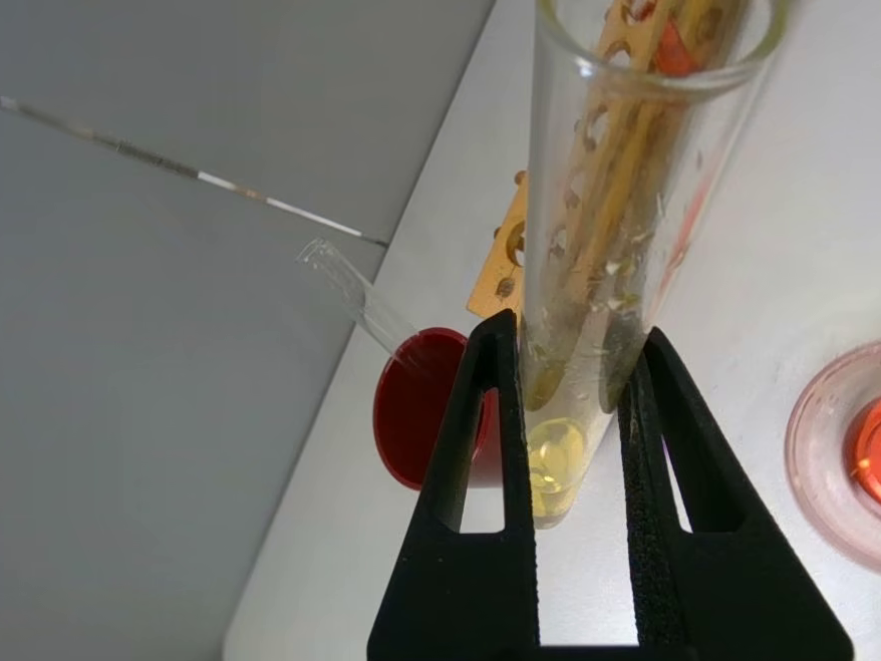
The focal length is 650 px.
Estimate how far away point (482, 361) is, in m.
0.119
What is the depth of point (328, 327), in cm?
49.8
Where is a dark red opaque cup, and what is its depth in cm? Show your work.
Location: (417, 379)
Edge pixels: (388, 471), (433, 327)
Apparent span = sqrt((433 - 388)**2 + (471 - 327)**2) = 151 px
True span ~ 7.8 cm
Distance from the camera = focal length * true span / apparent span = 650 * 7.8 / 151 = 33.6 cm
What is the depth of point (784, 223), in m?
0.317
